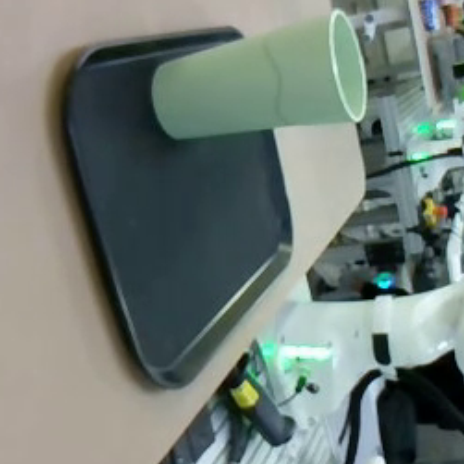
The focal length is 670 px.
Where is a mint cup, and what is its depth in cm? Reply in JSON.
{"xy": [298, 74], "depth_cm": 47.5}
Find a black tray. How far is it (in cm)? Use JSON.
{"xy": [187, 217], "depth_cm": 56.3}
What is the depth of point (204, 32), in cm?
58.9
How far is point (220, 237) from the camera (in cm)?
61.7
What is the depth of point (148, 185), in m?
0.51
